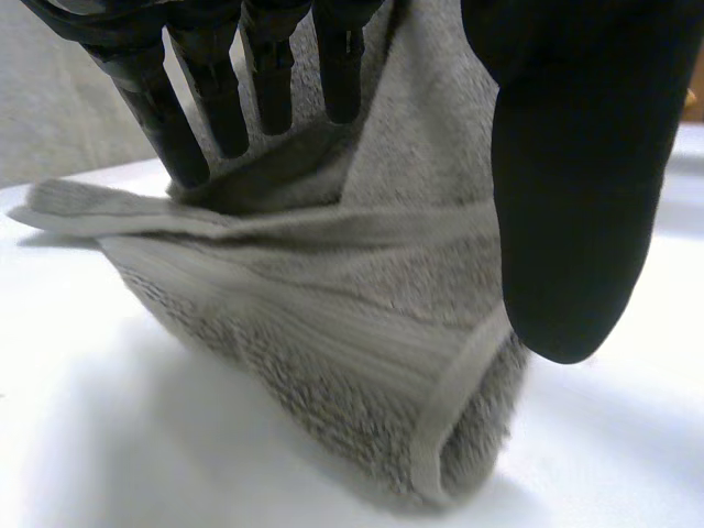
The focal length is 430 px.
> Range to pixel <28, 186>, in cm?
59.5
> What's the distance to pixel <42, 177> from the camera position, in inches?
24.5
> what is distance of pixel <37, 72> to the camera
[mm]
587
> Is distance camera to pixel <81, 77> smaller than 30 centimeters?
No.
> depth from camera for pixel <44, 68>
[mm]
591
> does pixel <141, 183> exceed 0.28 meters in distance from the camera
Yes.
